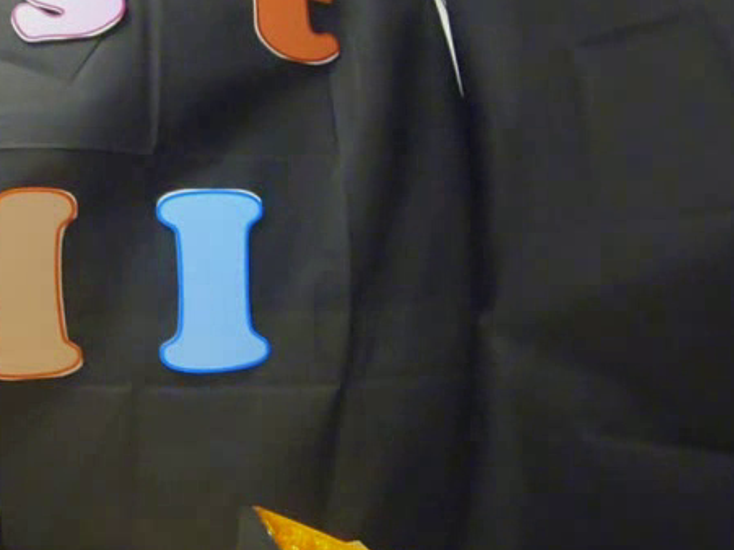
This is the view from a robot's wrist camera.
Operator: What depth does the camera see the point at [28, 61] at? Answer in mm.
Robot: 655 mm.
Operator: What depth does the camera see the point at [393, 515] at? Answer in mm.
Robot: 851 mm.
Operator: What depth does the camera see the point at [453, 327] at? Answer in mm.
Robot: 937 mm.
Operator: What depth does the camera see the point at [539, 519] at? Answer in mm.
Robot: 831 mm.
Operator: What depth does the camera see the point at [347, 75] at? Answer in mm.
Robot: 910 mm.
Operator: What depth does the camera see the point at [20, 157] at? Answer in mm.
Robot: 620 mm.
Operator: Give the depth of the point at [117, 248] relative to the camera. Answer in mm.
Robot: Somewhere near 676 mm.
